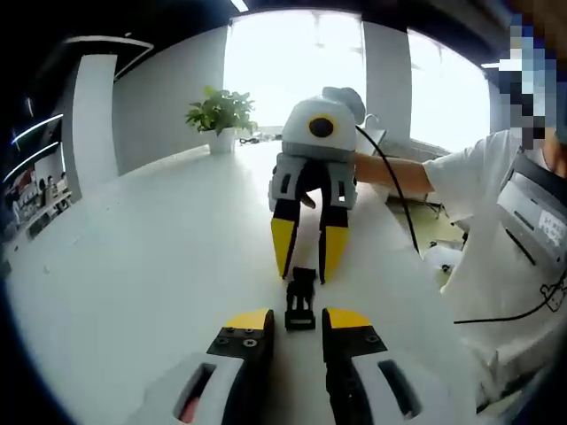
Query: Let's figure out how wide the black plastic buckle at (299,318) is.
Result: 1.9 cm
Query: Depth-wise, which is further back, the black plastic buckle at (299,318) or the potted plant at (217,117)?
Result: The potted plant
